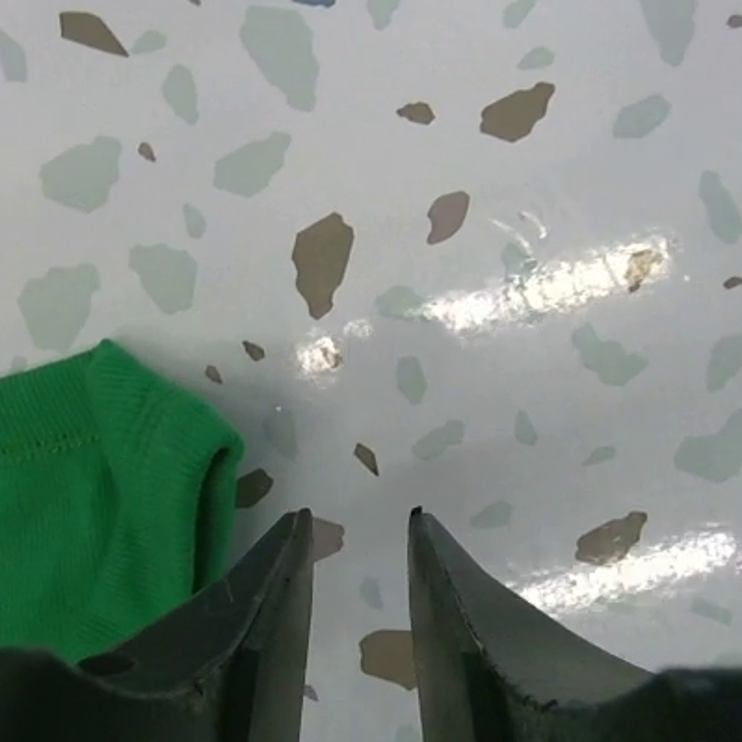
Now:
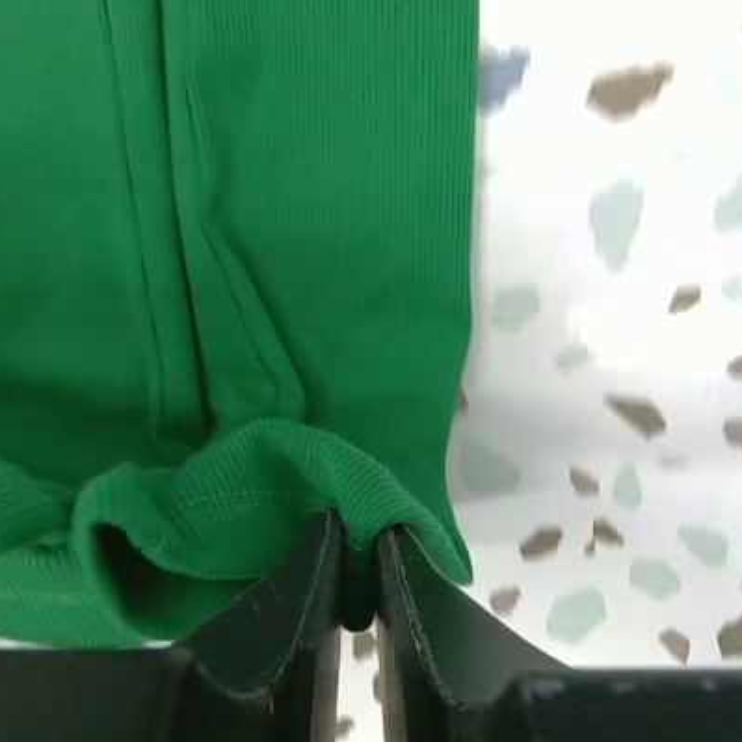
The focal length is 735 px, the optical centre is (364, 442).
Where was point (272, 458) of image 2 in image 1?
moved
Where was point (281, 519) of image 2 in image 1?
moved
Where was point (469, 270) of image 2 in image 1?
out of view
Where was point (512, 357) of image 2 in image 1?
out of view
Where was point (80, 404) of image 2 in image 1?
out of view
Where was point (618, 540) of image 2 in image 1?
out of view
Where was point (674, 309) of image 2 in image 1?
out of view
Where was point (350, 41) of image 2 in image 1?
out of view
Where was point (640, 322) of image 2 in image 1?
out of view
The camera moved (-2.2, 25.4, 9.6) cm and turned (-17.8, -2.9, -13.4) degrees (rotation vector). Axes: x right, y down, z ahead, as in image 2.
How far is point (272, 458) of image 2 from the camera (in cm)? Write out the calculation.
Match in image 1: it moved, so can't triangulate
Estimated depth ≈ 14.4 cm
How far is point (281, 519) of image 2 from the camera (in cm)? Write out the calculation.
Match in image 1: it moved, so can't triangulate
Estimated depth ≈ 14.6 cm
